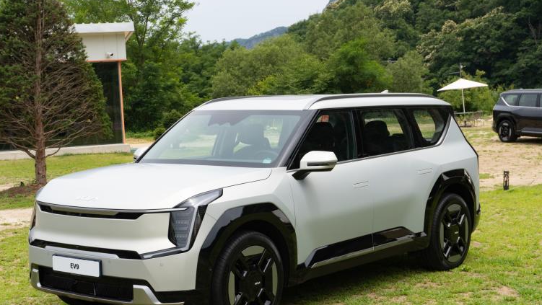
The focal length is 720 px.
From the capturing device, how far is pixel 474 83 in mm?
42371

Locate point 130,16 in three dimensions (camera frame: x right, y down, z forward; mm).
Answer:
(-12311, -11993, 63267)

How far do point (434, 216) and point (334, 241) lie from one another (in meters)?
1.60

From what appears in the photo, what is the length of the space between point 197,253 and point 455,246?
11.9ft

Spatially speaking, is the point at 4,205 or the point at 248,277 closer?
the point at 248,277

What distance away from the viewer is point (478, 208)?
797 cm

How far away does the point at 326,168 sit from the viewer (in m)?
5.57

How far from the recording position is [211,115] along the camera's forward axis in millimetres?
6640

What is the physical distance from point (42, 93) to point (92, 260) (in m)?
12.5

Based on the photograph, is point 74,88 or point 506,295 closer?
point 506,295

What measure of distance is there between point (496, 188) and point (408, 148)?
8.55 m

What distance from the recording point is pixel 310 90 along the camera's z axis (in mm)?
57079

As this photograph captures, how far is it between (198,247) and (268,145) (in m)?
1.41

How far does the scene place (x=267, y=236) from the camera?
18.0ft

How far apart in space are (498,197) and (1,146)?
22.5 metres

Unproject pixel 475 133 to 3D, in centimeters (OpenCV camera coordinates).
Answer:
(872, -83, 3097)

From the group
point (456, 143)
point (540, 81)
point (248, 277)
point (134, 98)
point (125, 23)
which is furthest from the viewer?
point (540, 81)

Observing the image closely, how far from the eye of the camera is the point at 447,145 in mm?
7616

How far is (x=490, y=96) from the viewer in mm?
54820

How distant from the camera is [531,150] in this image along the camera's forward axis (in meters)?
23.0

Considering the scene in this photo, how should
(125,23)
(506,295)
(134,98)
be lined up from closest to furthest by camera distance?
1. (506,295)
2. (125,23)
3. (134,98)

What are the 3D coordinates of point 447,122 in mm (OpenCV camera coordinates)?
(1904, -326, 7803)

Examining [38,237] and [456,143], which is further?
[456,143]
